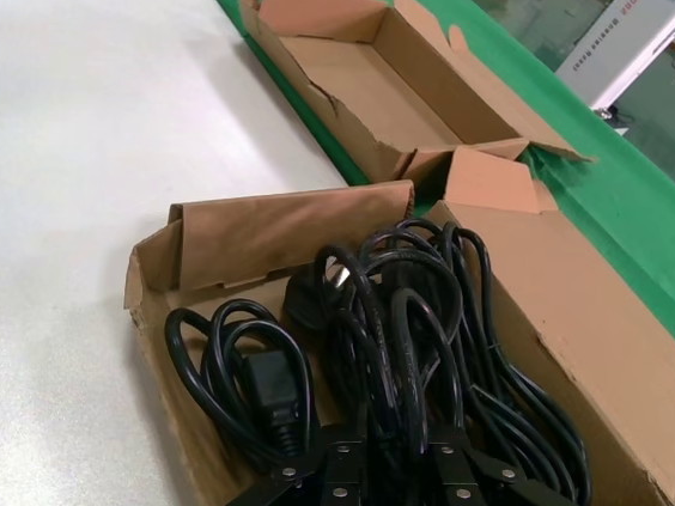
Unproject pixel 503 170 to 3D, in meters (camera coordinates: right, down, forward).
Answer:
(0.150, -0.075, 0.418)

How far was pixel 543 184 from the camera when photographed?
50.2cm

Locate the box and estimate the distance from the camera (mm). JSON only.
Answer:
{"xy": [272, 233], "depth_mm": 272}

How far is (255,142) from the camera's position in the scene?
38.1cm

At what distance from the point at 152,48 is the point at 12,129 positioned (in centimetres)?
15.1

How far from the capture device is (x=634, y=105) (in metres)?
3.774

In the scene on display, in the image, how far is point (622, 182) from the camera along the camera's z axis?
0.624 metres

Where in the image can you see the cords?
(402, 306)

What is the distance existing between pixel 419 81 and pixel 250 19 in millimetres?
205

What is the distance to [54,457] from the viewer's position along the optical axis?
20.4cm

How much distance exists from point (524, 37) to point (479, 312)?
4.140m

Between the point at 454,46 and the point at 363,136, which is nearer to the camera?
the point at 363,136

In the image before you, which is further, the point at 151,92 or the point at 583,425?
the point at 151,92

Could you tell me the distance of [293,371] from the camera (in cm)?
22.5

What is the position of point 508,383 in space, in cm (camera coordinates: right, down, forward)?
(10.0, 7.6, 27.0)

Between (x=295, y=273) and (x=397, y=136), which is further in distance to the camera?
(x=397, y=136)

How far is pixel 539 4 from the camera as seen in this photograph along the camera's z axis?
4584mm

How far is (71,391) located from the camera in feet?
0.727

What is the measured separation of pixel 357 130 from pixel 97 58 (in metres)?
0.212
